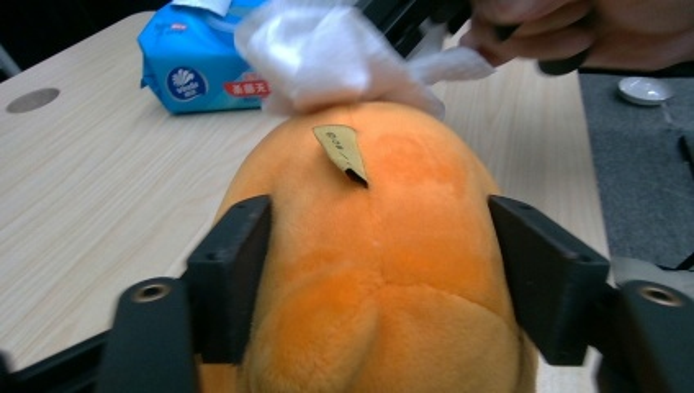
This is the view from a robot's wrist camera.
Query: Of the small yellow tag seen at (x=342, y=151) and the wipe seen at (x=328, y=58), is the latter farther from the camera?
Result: yes
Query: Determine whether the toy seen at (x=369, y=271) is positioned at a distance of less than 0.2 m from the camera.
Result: yes
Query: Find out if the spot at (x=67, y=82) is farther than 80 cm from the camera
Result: no
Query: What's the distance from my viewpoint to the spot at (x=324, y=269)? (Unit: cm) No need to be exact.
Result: The depth is 7 cm.
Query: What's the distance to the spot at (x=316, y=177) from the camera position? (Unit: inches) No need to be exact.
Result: 3 in, roughly.
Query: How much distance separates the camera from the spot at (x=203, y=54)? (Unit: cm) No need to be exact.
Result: It's 28 cm away.
